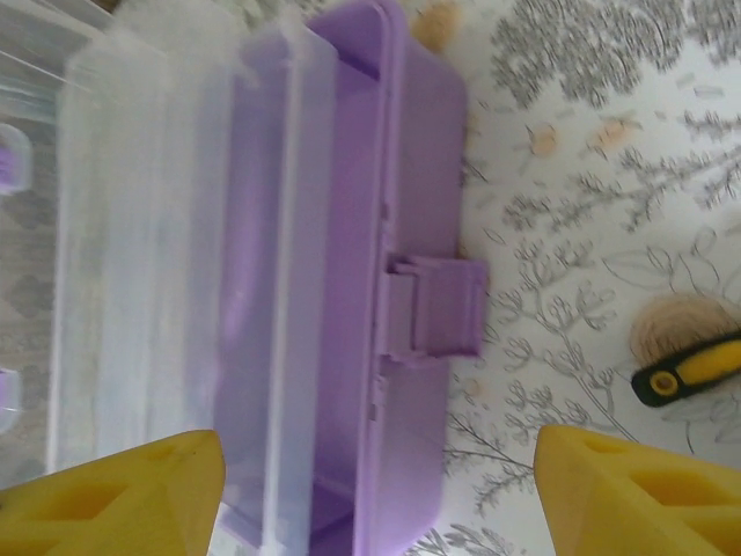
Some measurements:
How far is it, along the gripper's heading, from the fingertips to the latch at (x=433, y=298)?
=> around 108 mm
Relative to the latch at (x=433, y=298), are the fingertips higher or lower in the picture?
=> lower
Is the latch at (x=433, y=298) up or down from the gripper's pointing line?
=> down
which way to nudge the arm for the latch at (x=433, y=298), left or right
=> right
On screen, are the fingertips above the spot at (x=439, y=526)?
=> yes
